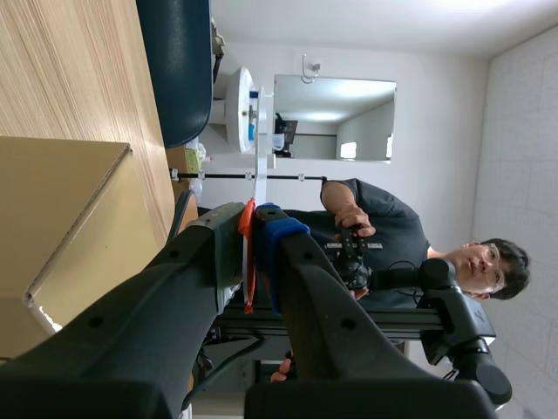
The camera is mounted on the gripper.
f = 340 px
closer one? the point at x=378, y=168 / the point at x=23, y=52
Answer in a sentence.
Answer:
Depth-wise, of the point at x=378, y=168 and the point at x=23, y=52, the nearer is the point at x=23, y=52.
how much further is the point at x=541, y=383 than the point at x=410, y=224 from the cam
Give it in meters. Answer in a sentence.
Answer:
The camera's distance to the point at x=541, y=383 is greater than its distance to the point at x=410, y=224 by 0.89 meters.
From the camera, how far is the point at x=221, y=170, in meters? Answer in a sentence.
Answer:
Measured from the camera, the point at x=221, y=170 is 2.47 meters away.
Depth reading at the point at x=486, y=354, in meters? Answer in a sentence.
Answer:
The range from the camera to the point at x=486, y=354 is 0.81 meters.
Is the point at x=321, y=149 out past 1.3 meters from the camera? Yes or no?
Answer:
yes
